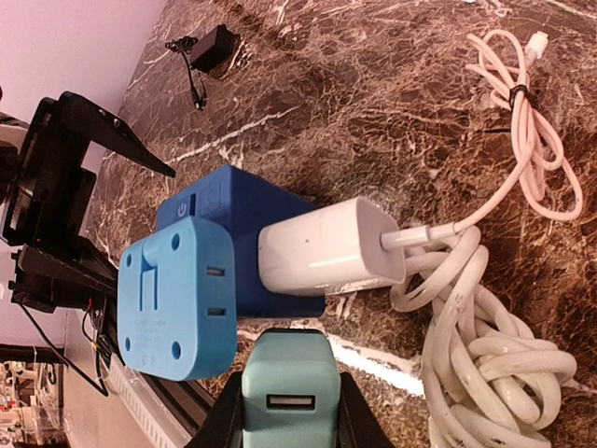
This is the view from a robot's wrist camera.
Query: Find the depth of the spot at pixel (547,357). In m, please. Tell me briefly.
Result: Depth: 0.076 m.
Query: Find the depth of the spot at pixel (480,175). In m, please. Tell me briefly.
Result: Depth: 0.139 m.
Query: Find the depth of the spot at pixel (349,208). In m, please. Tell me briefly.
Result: Depth: 0.099 m.
